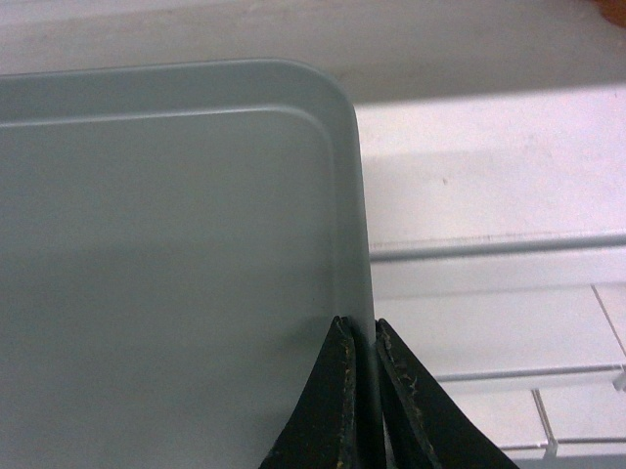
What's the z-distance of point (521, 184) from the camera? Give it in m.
0.248

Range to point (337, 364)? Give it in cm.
8.0

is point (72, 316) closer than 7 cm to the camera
No

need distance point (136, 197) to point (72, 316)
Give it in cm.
4.3

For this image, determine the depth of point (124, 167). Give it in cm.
14.0

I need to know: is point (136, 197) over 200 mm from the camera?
No

